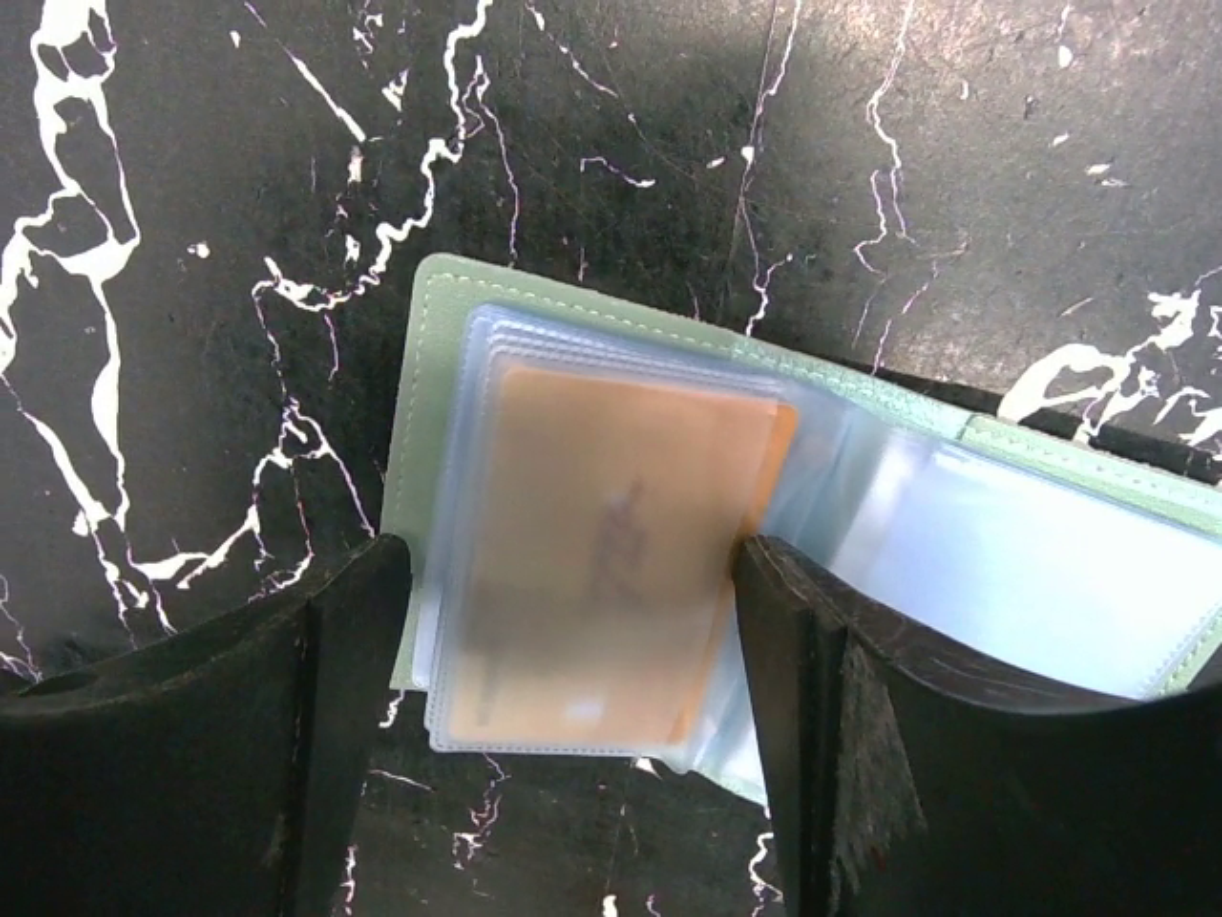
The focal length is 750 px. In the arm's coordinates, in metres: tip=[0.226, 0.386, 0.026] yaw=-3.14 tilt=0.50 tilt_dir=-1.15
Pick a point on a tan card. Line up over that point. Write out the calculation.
Tan card: at (621, 495)
Spot straight below the gripper: (572, 547)
Offset right in the picture ≈ 0.009 m
Offset up in the picture ≈ 0.012 m
Picture right, in the arm's axes = (cos(yaw), sin(yaw)) = (cos(-3.14), sin(-3.14)) = (-1.000, -0.002)
Picture up, in the arm's axes = (-sin(yaw), cos(yaw)) = (0.002, -1.000)
Move = offset right × picture right + offset up × picture up = 0.009 × (-1.000, -0.002) + 0.012 × (0.002, -1.000) = (-0.009, -0.012) m
New position = tip + move = (0.226, 0.386) + (-0.009, -0.012) = (0.217, 0.374) m
Distance to move = √((-0.009)² + (-0.012)²) = 0.015 m
Lined up before moving (within 0.02 m)? 0.015 < 0.02, so yes
